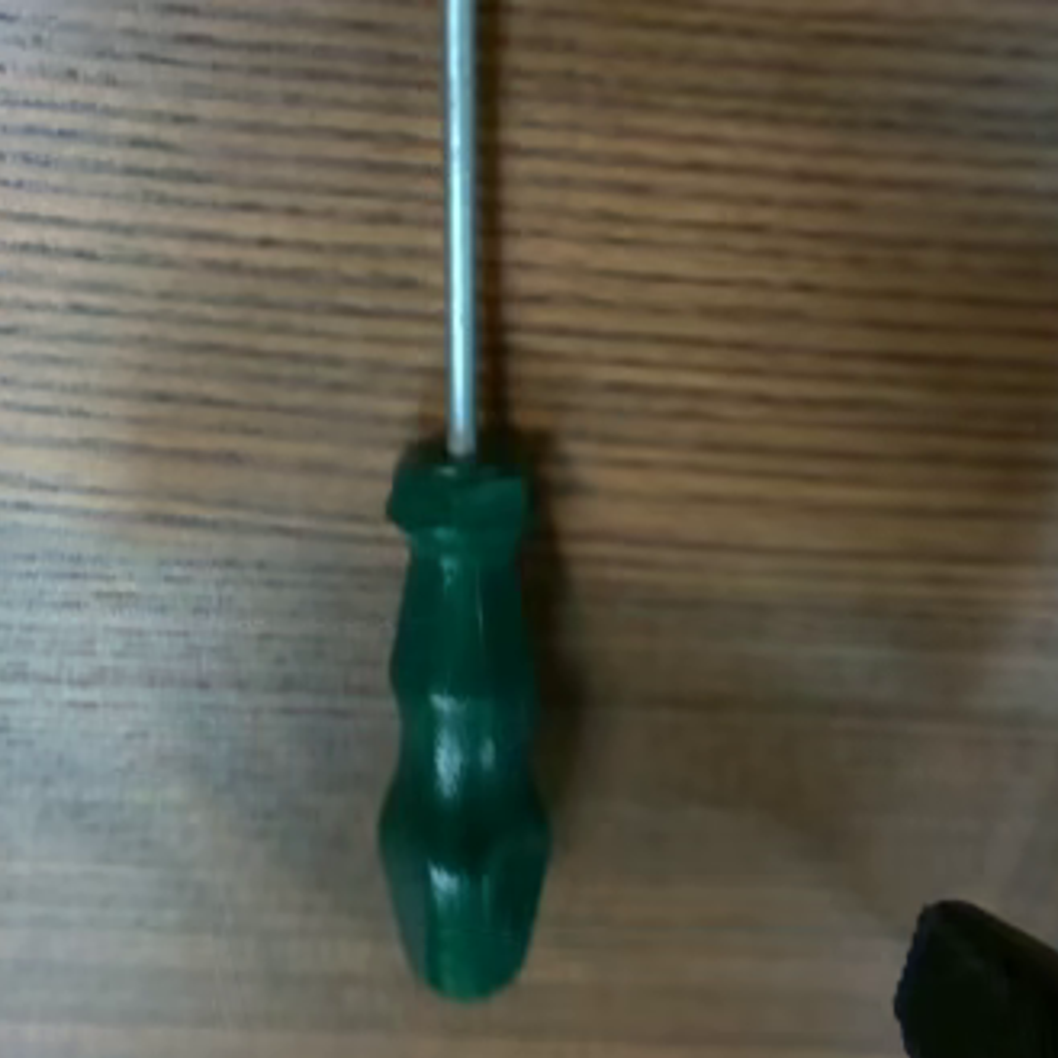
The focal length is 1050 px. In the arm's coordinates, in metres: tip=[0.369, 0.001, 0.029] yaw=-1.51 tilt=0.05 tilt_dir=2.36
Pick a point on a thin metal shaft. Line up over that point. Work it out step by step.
Thin metal shaft: pixel (464, 300)
Where the gripper would land: (424, 776)
Error right in the image: about 0.003 m
Error up in the image: about 0.050 m
Image right, in the arm's axes = (cos(yaw), sin(yaw)) = (cos(-1.51), sin(-1.51)) = (0.061, -0.998)
Image up, in the arm's axes = (-sin(yaw), cos(yaw)) = (0.998, 0.061)
Move = error right * image right + error up * image up = 0.003 * (0.061, -0.998) + 0.050 * (0.998, 0.061) = (0.050, 0.000) m
New position = tip + move = (0.369, 0.001) + (0.050, 0.000) = (0.419, 0.001) m
Length of the move = sqrt(0.050^2 + 0.000^2) = 0.050 m
Lined up before moving (within 0.02 m)? 0.050 >= 0.02, so no
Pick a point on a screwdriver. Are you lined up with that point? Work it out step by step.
Screwdriver: pixel (464, 837)
Where the gripper would land: (424, 776)
Error right in the image: about 0.005 m
Error up in the image: about -0.007 m
Image right, in the arm's axes = (cos(yaw), sin(yaw)) = (cos(-1.51), sin(-1.51)) = (0.061, -0.998)
Image up, in the arm's axes = (-sin(yaw), cos(yaw)) = (0.998, 0.061)
Move = error right * image right + error up * image up = 0.005 * (0.061, -0.998) + (-0.007) * (0.998, 0.061) = (-0.007, -0.005) m
New position = tip + move = (0.369, 0.001) + (-0.007, -0.005) = (0.362, -0.004) m
Length of the move = sqrt((-0.007)^2 + (-0.005)^2) = 0.009 m
Lined up (within 0.02 m)? 0.009 < 0.02, so yes
